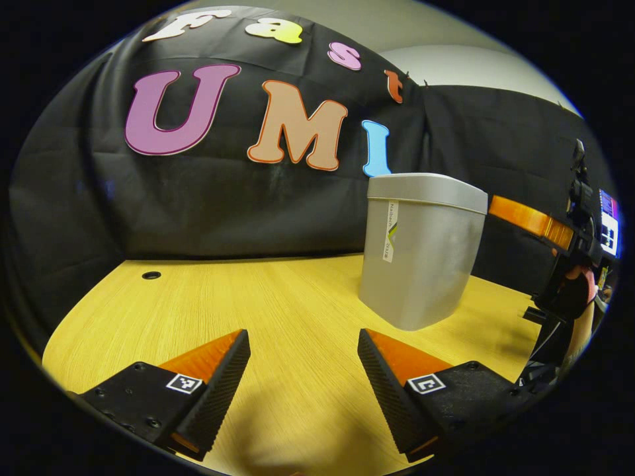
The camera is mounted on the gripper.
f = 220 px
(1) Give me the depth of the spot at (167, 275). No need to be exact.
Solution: roughly 43 cm
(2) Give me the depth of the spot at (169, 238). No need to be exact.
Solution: roughly 47 cm
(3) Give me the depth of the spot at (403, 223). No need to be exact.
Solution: roughly 31 cm
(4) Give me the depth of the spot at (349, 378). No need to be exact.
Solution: roughly 20 cm
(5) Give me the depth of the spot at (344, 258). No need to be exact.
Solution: roughly 74 cm
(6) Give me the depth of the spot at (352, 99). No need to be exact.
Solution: roughly 61 cm
